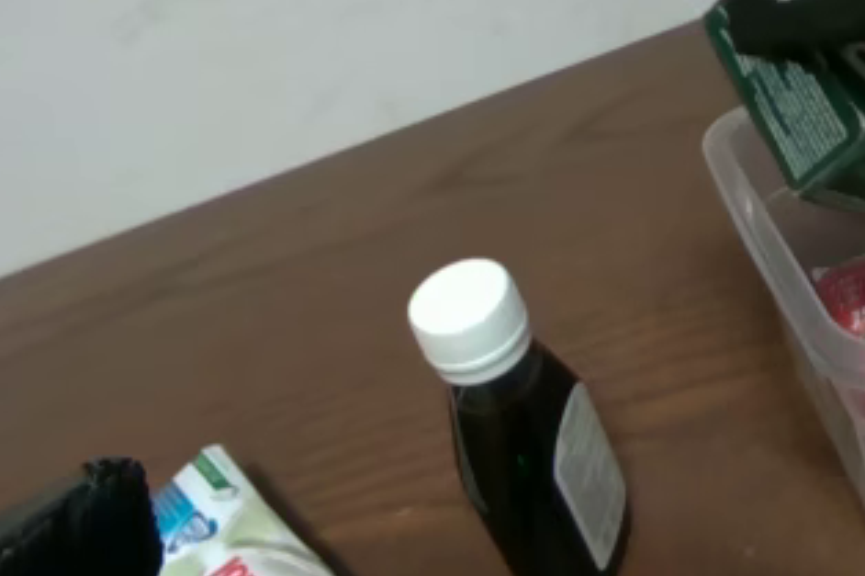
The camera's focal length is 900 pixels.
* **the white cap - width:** 3 cm
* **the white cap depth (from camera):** 24 cm
